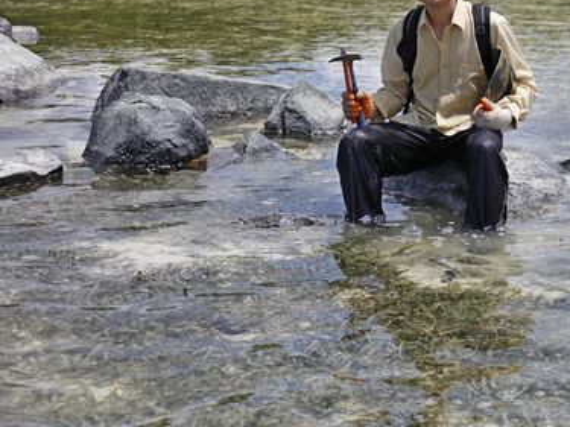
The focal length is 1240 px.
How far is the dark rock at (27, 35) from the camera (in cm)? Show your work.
Edges: (12, 35), (40, 35)
Physical size ~ 25.3 cm
Size in pixels = 40 - 12 = 28 px
Distance from the camera = focal length * physical size / size in pixels = 1240 * 25.3 / 28 = 1120.4 cm
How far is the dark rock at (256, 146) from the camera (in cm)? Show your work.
Edges: (233, 152), (284, 148)
Physical size ~ 29.6 cm
Size in pixels = sqrt((284 - 233)**2 + (152 - 148)**2) = 51 px
Distance from the camera = focal length * physical size / size in pixels = 1240 * 29.6 / 51 = 719.7 cm
